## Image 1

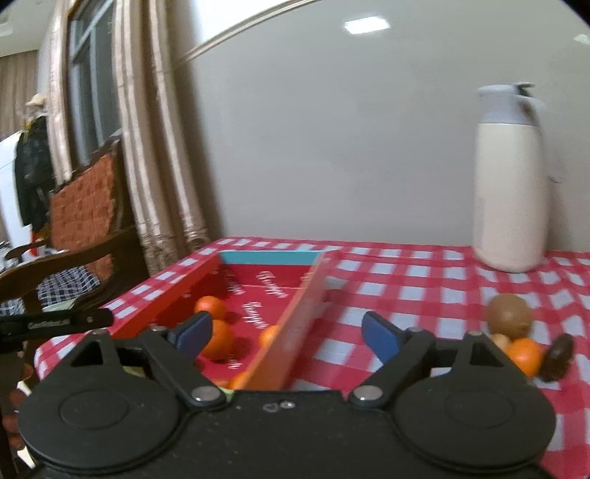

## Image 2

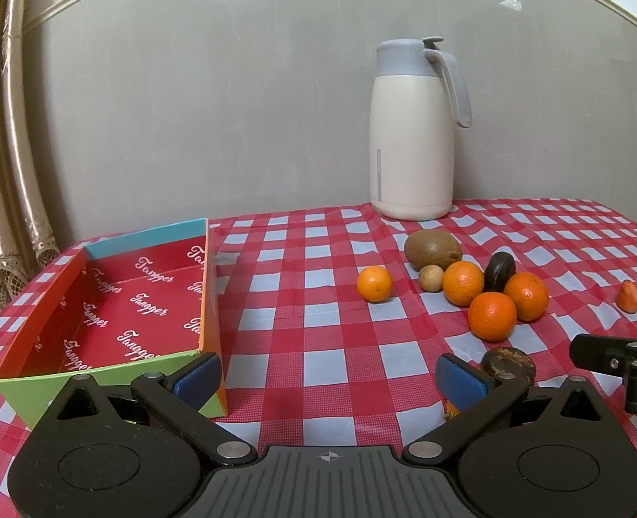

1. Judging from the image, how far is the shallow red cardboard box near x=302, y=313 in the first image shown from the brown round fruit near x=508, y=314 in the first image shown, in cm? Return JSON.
{"answer_cm": 20.2}
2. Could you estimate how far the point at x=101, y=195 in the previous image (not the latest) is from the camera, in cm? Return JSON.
{"answer_cm": 79.9}
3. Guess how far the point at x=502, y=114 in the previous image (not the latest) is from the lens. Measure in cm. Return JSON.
{"answer_cm": 23.8}
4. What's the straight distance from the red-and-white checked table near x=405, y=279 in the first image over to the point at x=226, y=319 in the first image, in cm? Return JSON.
{"answer_cm": 24.4}
